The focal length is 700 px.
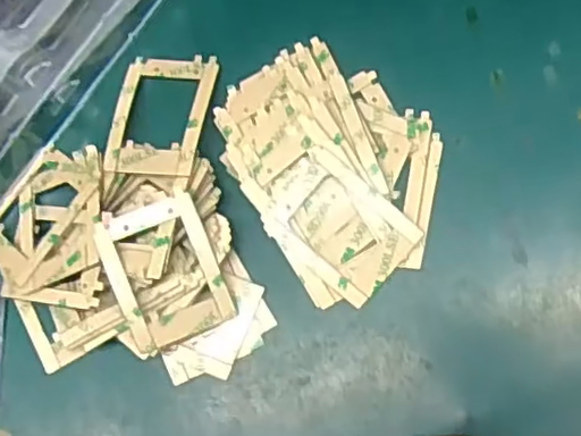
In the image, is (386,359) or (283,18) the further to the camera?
(283,18)

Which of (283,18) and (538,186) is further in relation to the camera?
(283,18)

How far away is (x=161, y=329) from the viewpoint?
27.7 centimetres

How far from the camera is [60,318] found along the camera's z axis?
0.942ft

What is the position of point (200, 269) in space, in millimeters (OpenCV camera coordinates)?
(-34, 21, 281)

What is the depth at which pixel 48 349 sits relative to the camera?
0.975ft

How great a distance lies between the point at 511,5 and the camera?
0.287m

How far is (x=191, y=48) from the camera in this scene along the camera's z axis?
0.313 m

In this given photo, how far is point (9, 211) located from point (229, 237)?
0.320 feet

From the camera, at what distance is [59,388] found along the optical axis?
295 mm

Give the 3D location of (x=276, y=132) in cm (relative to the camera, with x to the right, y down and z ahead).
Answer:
(-0.5, -3.4, 28.9)

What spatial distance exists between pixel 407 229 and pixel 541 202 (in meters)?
0.054

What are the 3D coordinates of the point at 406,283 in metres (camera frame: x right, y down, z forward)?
(0.046, 0.026, 0.272)

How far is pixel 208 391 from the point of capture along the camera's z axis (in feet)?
0.922

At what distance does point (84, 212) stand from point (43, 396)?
77mm

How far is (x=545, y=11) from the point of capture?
11.17 inches

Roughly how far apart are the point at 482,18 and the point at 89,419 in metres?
0.228

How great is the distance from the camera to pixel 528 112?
0.278 m

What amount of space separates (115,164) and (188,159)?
0.108ft

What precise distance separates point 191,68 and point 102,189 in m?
0.063
